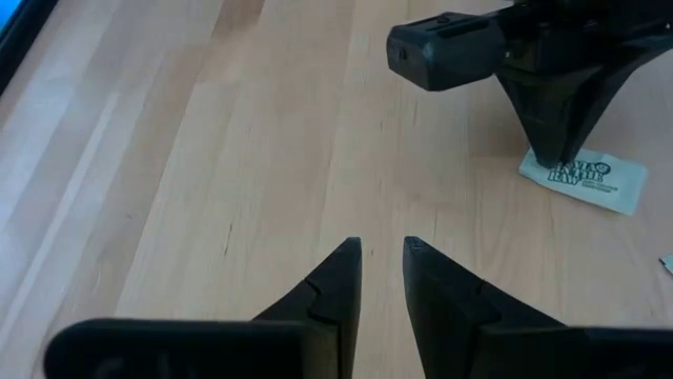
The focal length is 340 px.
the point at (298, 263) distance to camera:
22.4 cm
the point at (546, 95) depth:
17.3 cm
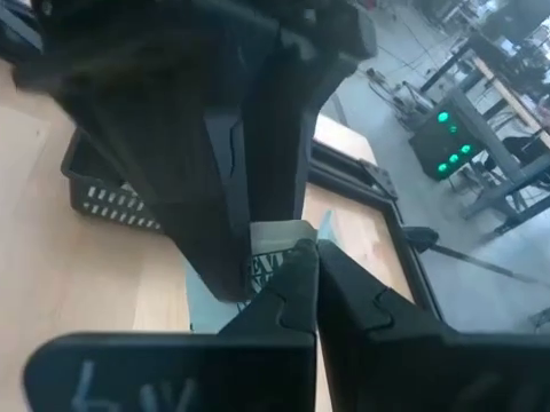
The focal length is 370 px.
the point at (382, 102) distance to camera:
381.2 cm
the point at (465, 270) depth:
260.0 cm
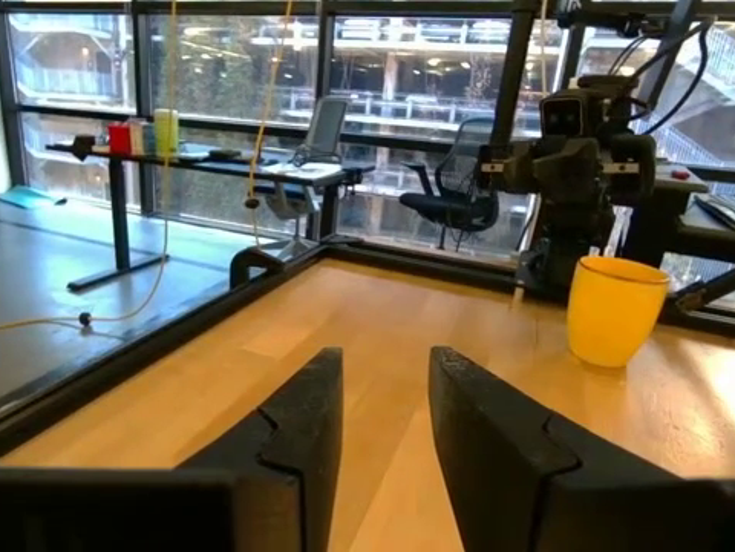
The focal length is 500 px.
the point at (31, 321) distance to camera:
225.3 cm
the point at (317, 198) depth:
254.9 cm
